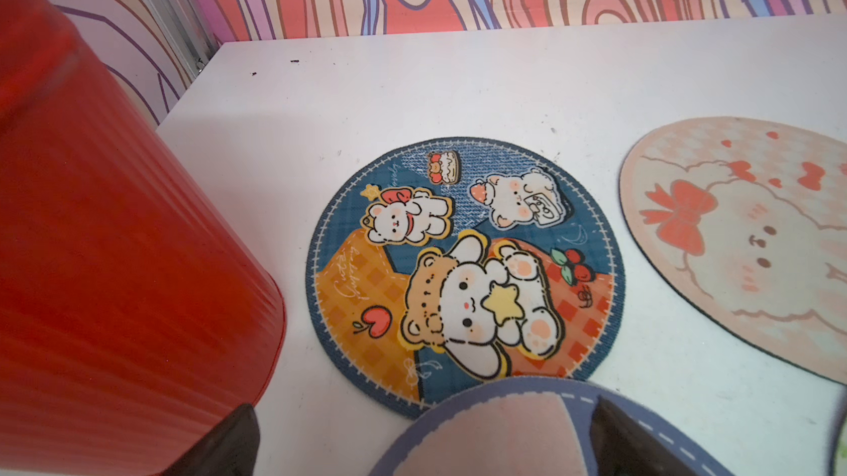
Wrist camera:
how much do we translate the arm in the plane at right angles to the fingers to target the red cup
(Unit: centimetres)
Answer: 8.1 centimetres to the left, then 3.1 centimetres up
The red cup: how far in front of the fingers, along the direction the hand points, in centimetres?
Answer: 0.8 centimetres
